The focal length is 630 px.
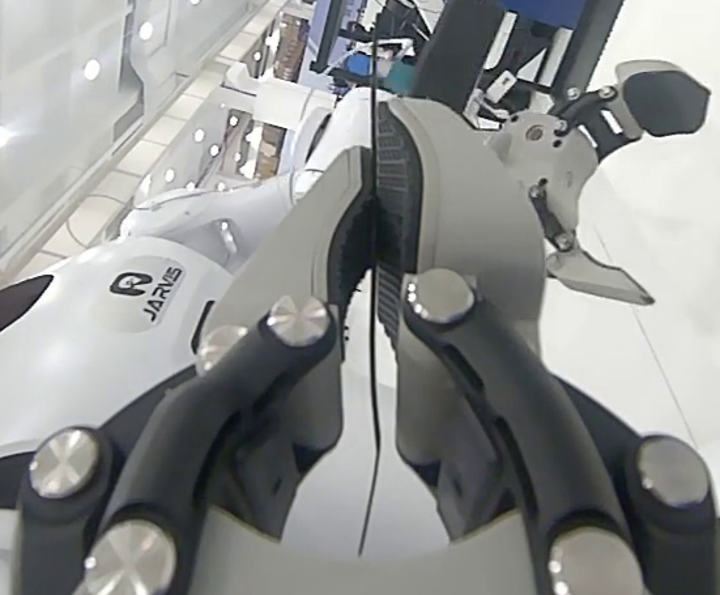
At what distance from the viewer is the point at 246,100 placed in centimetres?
588.0

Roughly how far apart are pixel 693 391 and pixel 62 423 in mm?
1504

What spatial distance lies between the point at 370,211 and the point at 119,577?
2.76 inches

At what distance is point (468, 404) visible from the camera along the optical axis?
8.5 centimetres

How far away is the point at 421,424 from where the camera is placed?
98mm

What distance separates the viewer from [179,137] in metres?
5.827

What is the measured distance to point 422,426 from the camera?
0.098m

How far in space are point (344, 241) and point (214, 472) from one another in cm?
4.4

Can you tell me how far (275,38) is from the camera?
5795mm

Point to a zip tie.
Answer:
(373, 323)

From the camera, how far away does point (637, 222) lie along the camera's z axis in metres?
0.670

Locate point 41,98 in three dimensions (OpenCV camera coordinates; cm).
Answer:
(-246.7, -150.4, 455.7)

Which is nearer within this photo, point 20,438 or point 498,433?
point 498,433

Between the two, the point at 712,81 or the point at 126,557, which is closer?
the point at 126,557

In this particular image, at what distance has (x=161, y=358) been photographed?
0.502m

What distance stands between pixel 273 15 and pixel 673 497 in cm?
642.6

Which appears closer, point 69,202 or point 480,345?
point 480,345

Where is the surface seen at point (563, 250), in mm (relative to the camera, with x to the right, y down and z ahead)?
(111, -26, 341)
